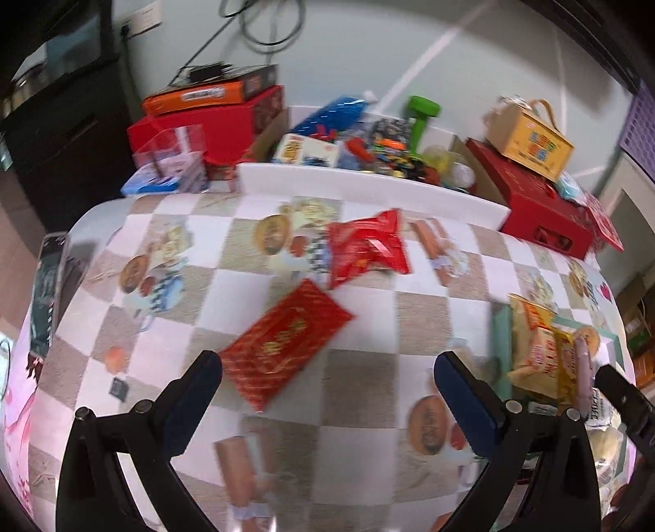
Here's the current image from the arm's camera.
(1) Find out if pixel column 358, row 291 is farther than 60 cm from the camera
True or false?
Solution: False.
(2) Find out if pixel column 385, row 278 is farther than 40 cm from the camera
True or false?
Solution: False.
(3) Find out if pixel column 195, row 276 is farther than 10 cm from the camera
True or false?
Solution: True.
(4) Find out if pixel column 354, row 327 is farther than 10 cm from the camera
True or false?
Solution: True.
